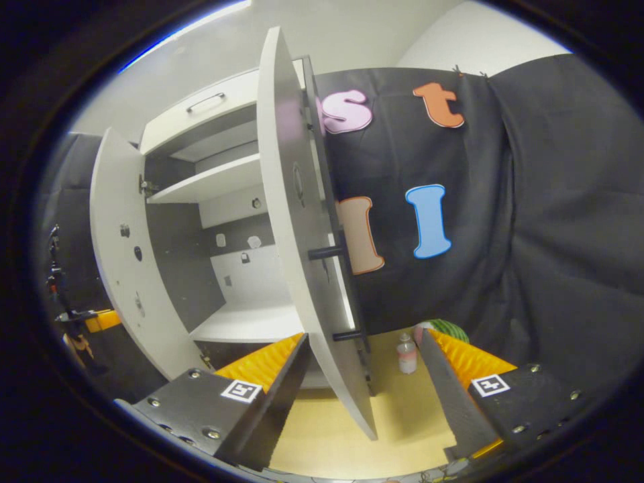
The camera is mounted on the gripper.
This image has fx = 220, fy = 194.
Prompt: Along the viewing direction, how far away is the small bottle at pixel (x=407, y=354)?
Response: 25.3 inches

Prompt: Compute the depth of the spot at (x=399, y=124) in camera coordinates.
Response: 26.6 inches

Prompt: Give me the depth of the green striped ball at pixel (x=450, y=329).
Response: 24.0 inches

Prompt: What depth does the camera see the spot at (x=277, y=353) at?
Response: 4.5 inches

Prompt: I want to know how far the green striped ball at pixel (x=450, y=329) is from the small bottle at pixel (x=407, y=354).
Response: 7.5 inches

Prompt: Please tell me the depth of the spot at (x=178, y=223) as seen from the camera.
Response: 23.4 inches

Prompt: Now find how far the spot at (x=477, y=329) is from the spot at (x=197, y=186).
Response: 56.8 inches

